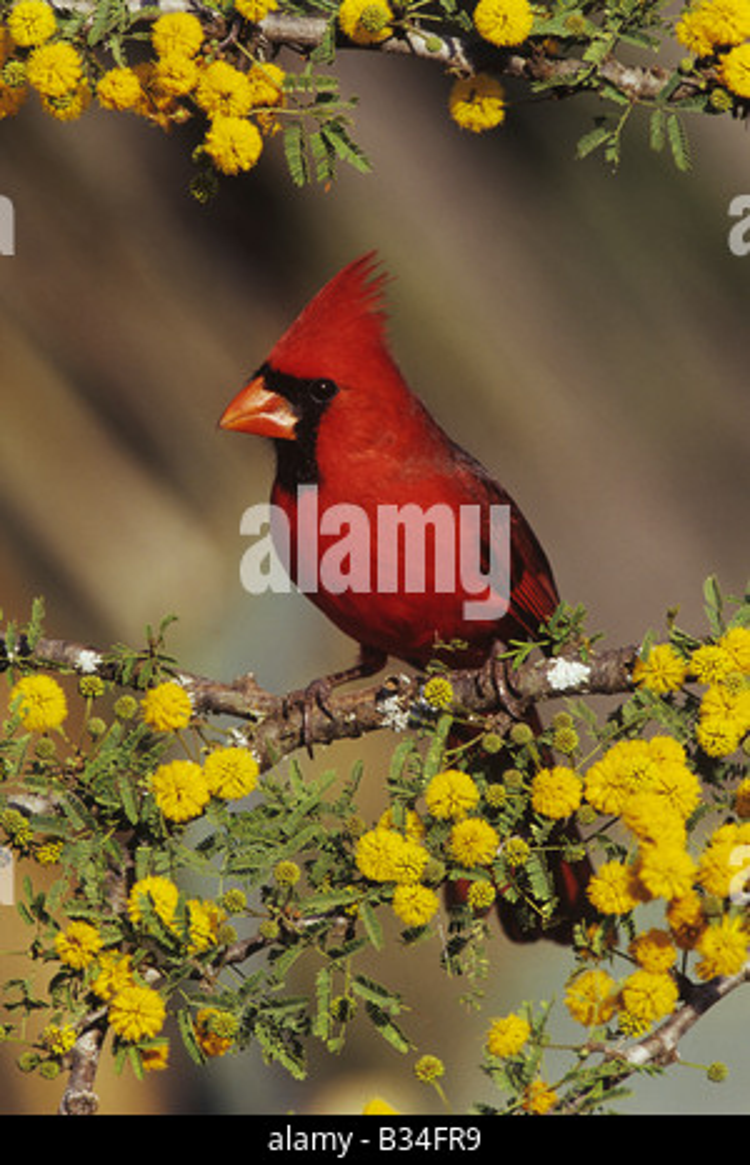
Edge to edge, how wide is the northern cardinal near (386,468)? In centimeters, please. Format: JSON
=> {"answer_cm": 6.4}
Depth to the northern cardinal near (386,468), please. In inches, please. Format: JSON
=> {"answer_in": 29.2}
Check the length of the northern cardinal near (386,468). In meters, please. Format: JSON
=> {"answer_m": 0.200}
